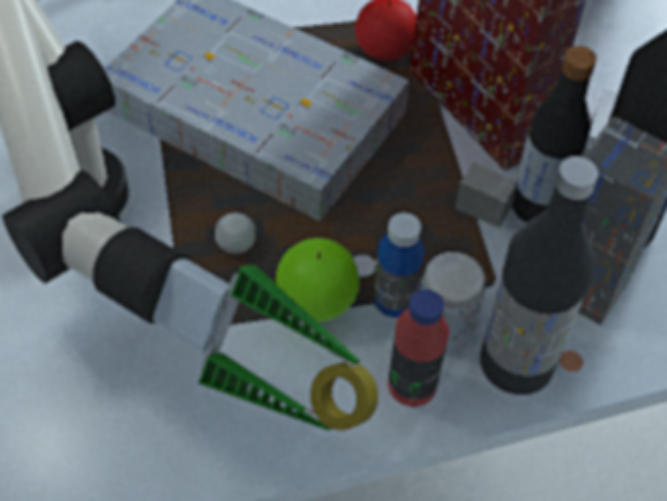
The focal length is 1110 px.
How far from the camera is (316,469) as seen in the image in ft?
3.43

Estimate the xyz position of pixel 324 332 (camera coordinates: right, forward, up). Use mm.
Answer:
(-7, 896, -66)

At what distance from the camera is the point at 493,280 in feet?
3.85

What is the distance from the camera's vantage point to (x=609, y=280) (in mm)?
1085

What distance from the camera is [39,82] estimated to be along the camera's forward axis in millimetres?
1032

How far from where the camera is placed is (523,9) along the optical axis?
3.562 feet

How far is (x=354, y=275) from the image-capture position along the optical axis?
3.612 feet

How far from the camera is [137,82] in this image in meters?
1.25

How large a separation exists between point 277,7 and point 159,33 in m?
0.18

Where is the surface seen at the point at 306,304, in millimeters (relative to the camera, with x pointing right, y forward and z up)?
(-27, 1086, -53)

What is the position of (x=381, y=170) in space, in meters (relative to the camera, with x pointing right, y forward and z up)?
(0.054, 1.255, 0.091)

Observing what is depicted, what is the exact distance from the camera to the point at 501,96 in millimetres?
1193

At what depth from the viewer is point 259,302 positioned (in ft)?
3.02

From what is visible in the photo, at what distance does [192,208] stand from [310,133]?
153 millimetres
